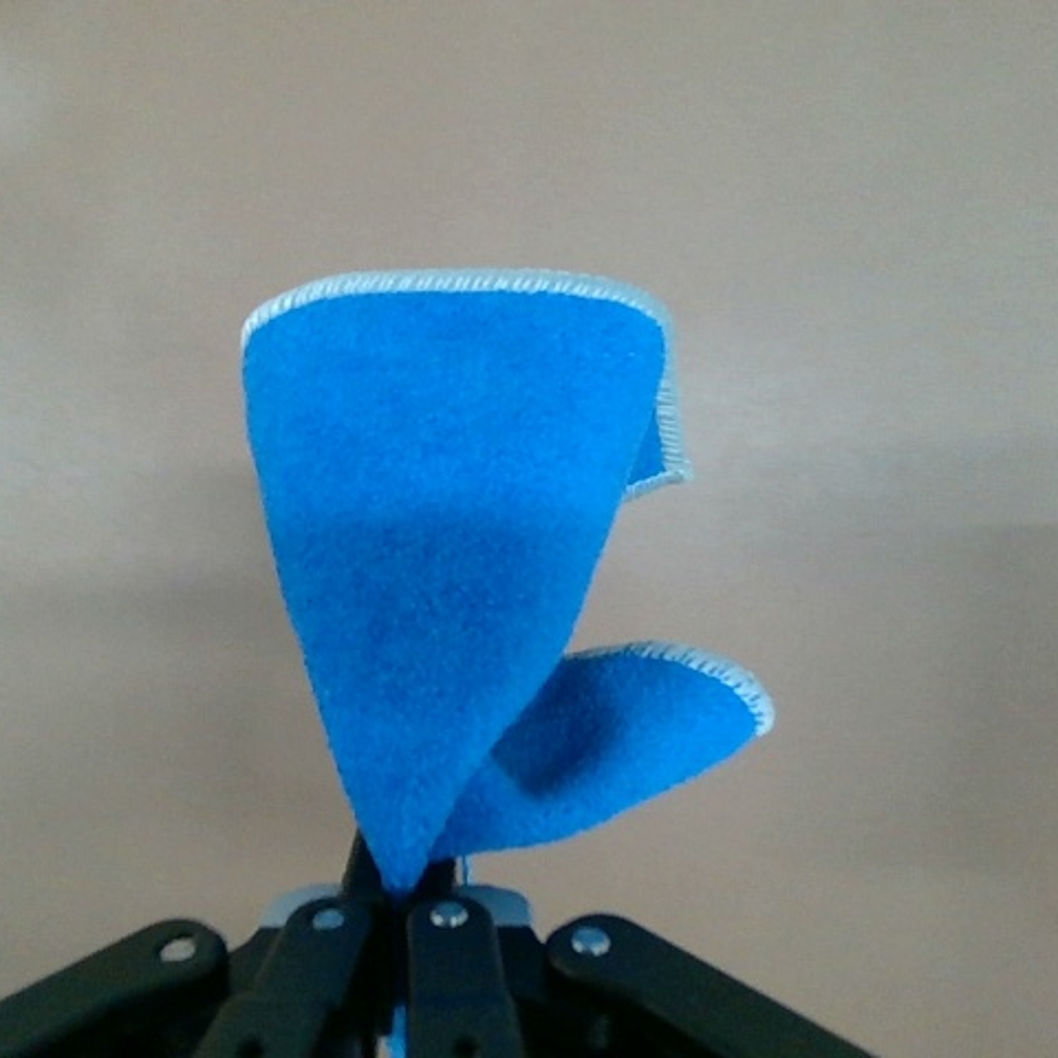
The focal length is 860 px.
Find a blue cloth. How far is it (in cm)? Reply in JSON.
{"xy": [455, 428], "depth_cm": 13.4}
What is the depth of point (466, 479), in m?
0.133
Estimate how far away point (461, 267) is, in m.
0.491
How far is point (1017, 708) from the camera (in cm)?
47.4
